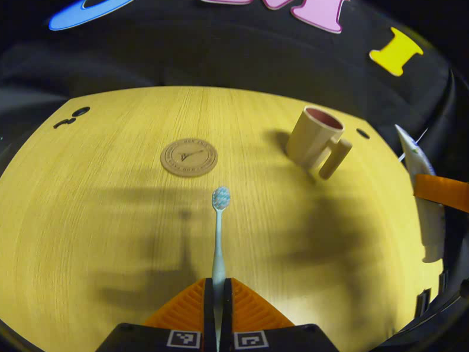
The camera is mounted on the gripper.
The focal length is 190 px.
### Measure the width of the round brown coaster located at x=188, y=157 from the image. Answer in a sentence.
The real-world width of the round brown coaster located at x=188, y=157 is close to 9.1 centimetres.

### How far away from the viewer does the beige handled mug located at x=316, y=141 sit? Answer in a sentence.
The scene depth at the beige handled mug located at x=316, y=141 is 25.4 centimetres.

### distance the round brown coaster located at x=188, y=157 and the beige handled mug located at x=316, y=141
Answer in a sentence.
Measured point to point, the round brown coaster located at x=188, y=157 and the beige handled mug located at x=316, y=141 are 20.2 centimetres apart.

